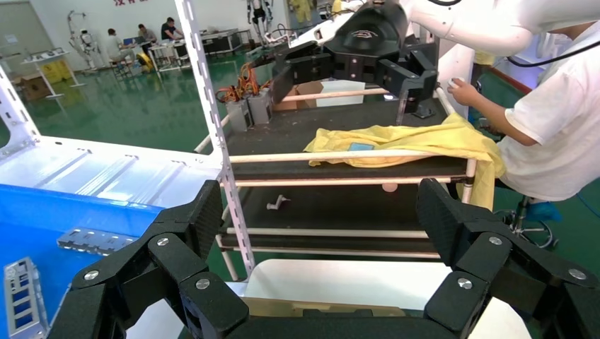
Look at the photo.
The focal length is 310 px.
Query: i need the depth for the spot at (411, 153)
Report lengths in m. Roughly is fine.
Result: 1.13 m
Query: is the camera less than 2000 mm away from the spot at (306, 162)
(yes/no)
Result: Yes
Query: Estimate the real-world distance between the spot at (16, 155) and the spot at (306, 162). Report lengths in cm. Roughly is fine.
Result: 89 cm
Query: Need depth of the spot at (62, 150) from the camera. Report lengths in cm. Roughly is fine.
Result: 71 cm
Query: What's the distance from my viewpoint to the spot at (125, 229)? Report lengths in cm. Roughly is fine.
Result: 47 cm
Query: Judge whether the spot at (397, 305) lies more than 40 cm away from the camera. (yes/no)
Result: Yes
